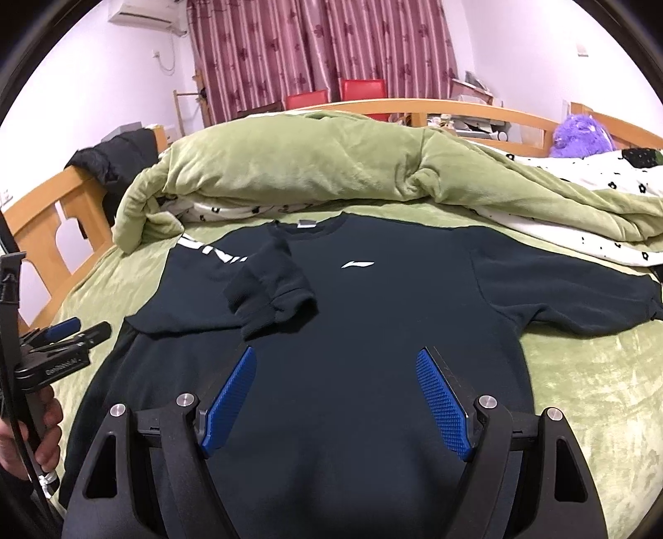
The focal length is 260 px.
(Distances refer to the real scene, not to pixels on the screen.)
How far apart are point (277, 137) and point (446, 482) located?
2.146ft

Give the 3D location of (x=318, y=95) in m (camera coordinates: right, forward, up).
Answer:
(-0.156, 1.660, 1.508)

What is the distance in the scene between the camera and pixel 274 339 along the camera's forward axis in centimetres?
29.3

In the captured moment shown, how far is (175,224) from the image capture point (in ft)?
2.061

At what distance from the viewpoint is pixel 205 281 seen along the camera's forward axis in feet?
1.313

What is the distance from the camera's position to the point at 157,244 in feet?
2.048

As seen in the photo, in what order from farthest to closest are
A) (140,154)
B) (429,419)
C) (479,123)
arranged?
1. (479,123)
2. (140,154)
3. (429,419)

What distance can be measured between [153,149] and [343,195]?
868 mm

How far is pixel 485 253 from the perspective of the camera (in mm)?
351

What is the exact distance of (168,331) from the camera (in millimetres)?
303

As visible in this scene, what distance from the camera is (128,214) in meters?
0.534

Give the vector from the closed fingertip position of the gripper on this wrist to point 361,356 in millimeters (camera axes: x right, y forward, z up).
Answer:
(24, 128, -40)

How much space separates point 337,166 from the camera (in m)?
0.514

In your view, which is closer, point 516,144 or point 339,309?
point 339,309

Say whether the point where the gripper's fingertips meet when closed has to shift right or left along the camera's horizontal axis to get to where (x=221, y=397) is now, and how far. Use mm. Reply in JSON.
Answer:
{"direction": "left", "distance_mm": 41}

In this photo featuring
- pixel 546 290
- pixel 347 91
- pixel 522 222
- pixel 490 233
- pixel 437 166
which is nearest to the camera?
pixel 546 290

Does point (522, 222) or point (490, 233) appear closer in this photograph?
point (490, 233)

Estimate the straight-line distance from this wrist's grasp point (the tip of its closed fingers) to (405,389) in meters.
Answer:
0.125

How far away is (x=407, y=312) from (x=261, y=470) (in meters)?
0.231

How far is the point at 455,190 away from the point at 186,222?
768 millimetres

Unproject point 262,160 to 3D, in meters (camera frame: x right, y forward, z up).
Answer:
(-0.167, 0.505, 0.272)

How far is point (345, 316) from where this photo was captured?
1.003 ft

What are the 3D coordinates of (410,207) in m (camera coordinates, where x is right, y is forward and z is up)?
(0.161, 0.533, 0.166)

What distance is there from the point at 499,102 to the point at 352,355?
7.219 feet

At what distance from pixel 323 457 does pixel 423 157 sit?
23.32 inches

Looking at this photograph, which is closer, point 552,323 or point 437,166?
point 552,323

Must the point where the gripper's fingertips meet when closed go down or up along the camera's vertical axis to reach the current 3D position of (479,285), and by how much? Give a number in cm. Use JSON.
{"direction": "up", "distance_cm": 3.3}
